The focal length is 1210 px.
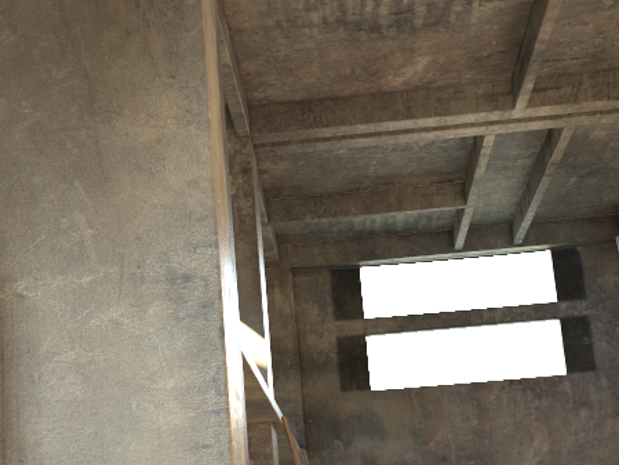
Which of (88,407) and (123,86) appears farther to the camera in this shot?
(123,86)

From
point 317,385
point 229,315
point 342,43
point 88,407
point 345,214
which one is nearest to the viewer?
point 88,407

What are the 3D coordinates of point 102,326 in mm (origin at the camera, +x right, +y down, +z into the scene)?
(-978, 444, 5680)

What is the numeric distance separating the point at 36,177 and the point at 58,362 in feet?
3.05

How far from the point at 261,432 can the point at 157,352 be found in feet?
46.7

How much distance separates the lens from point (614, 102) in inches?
827

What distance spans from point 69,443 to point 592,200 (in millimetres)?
24251

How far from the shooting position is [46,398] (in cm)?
560

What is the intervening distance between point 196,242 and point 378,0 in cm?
1256

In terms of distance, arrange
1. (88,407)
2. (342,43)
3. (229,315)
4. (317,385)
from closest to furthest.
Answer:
(88,407), (229,315), (342,43), (317,385)

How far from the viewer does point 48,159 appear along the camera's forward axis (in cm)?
592

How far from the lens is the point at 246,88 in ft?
67.1

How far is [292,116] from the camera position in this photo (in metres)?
21.1

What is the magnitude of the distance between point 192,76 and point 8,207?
1.10 meters

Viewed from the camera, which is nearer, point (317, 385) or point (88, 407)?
point (88, 407)

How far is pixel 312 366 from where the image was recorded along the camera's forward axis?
29.4 meters

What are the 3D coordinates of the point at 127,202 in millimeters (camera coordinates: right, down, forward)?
(-881, -145, 5846)

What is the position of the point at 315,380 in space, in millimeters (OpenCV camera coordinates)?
(130, 3591, 29328)

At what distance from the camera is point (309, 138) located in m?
21.7

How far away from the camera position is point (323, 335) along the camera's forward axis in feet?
97.2

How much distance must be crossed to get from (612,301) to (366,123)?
11229mm

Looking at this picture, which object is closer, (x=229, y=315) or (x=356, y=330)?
(x=229, y=315)

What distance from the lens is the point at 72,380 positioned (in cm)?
562
